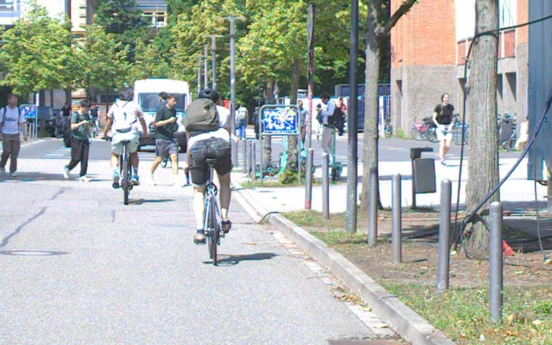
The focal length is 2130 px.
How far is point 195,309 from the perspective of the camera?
16074 mm

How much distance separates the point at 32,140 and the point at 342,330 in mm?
31286

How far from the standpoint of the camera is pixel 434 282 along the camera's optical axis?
17237 mm

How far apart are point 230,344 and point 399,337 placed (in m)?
1.28

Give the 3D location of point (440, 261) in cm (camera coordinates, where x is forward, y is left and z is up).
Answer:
(1901, -146, -79)

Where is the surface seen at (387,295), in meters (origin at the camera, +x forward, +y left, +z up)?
(16.22, -0.85, -0.92)

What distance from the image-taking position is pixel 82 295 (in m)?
17.1

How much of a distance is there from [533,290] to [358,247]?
17.2ft

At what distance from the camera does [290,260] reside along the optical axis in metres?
21.1

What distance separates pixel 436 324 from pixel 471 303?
1.27 meters

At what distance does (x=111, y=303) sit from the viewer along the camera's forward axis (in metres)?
16.5

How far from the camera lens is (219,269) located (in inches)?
786

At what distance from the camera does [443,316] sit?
14396 millimetres

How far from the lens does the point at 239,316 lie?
51.1 feet

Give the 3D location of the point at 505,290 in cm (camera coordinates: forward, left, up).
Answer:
(1613, -172, -88)

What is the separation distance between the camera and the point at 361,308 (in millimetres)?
16294
